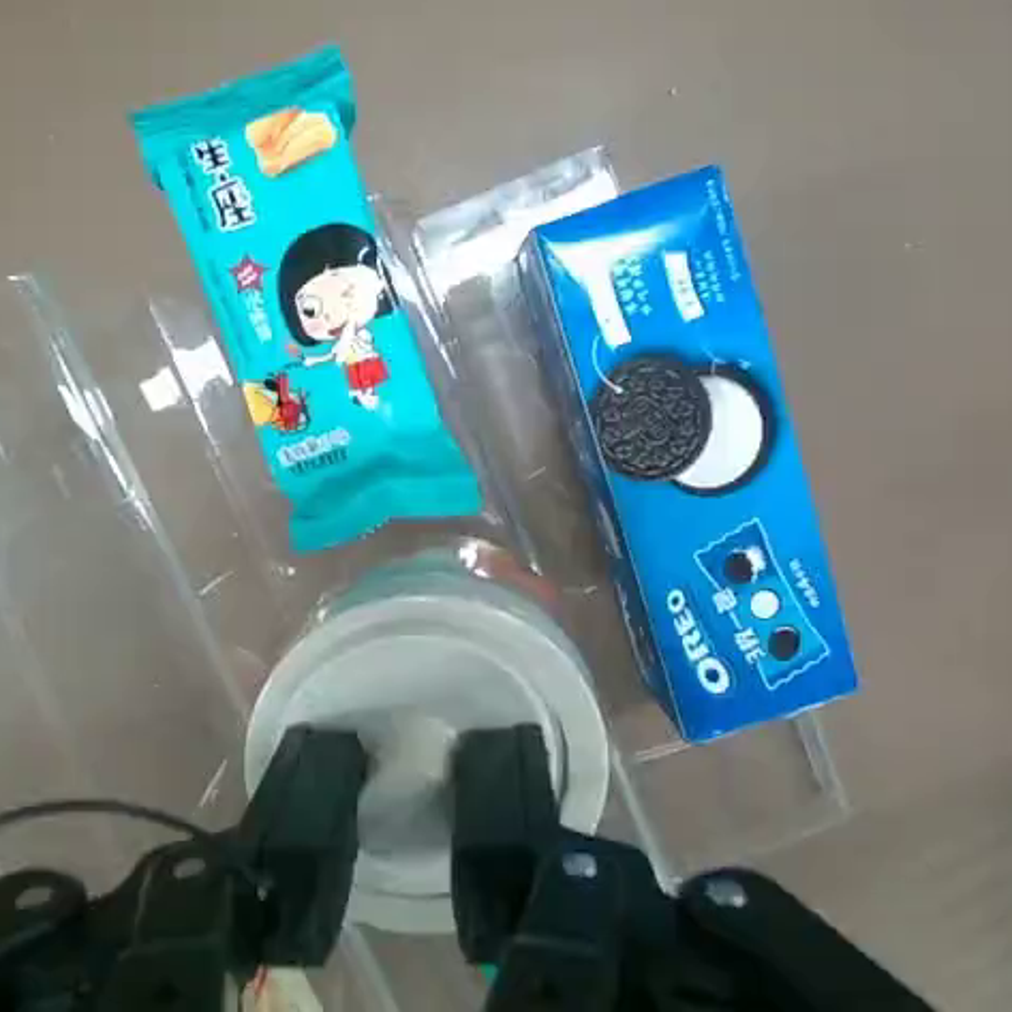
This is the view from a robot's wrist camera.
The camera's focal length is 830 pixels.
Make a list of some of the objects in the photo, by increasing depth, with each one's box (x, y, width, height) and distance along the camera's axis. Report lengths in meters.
1. teal snack packet: [131, 47, 350, 503]; 0.207 m
2. blue Oreo box: [520, 167, 336, 573]; 0.256 m

